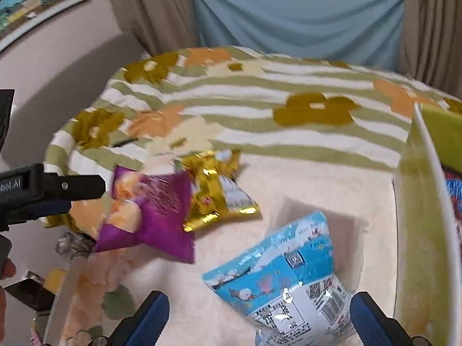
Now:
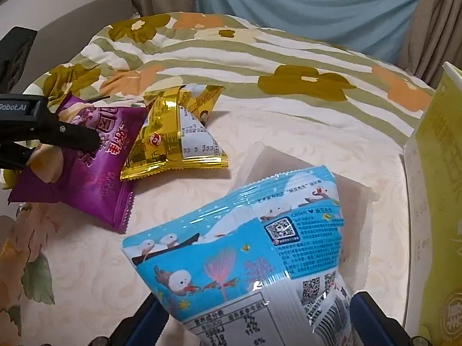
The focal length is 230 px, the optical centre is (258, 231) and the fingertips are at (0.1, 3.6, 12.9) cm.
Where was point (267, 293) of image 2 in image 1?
[291, 294]
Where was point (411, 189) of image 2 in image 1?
[399, 209]
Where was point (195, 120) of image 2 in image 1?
[231, 182]
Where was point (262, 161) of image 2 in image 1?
[283, 209]
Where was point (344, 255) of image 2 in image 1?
[342, 267]
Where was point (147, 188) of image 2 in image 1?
[204, 232]
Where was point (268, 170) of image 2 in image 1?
[288, 215]
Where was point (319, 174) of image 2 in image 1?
[316, 218]
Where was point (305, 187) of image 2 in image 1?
[307, 229]
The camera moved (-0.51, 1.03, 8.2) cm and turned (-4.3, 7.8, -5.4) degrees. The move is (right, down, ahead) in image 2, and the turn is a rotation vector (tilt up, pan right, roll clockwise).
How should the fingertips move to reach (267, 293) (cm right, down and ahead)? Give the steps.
In image 1: (291, 294)
Lens distortion: too large to triangulate
Depth: about 8.5 cm
Right of the camera = (x - centre x) * depth / focal length = (267 - 258) * 8.5 / 230 = 0.3 cm
Down from the camera = (y - centre y) * depth / focal length = (293 - 231) * 8.5 / 230 = 2.3 cm
From the fingertips = (right, down, depth) - fingertips = (0.3, 2.3, 8.5) - (0.1, 3.6, 12.9) = (0.2, -1.3, -4.4) cm
Between the fingers? no
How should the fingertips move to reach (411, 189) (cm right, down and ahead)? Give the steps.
In image 1: (399, 209)
Lens distortion: too large to triangulate
Depth: about 17.6 cm
Right of the camera: about 14.3 cm
Down from the camera: about -3.9 cm
From the fingertips = (right, down, depth) - fingertips = (14.3, -3.9, 17.6) - (0.1, 3.6, 12.9) = (14.2, -7.5, 4.7) cm
Between the fingers? no
